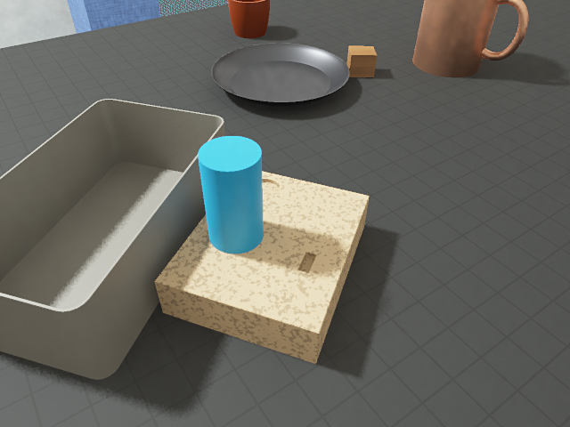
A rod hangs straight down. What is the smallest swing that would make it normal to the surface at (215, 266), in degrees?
Approximately 0°
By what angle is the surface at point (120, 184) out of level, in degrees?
Approximately 0°
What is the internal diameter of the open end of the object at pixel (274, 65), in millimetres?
Approximately 163 mm
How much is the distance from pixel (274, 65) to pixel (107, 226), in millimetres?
Approximately 332 mm
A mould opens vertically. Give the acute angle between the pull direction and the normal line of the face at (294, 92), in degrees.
Approximately 0°
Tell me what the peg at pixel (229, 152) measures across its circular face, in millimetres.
Approximately 38 mm
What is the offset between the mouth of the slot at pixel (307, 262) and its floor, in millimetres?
Approximately 5 mm
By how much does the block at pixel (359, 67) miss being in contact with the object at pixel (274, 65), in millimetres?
Approximately 6 mm
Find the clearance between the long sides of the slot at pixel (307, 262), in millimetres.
Approximately 7 mm
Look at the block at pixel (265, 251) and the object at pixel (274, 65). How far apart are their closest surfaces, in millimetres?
Approximately 137 mm
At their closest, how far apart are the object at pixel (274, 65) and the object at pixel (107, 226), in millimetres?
Approximately 118 mm
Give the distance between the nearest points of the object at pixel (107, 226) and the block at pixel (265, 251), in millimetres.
Approximately 7 mm
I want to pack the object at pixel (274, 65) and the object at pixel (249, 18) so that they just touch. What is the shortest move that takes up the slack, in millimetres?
Approximately 68 mm
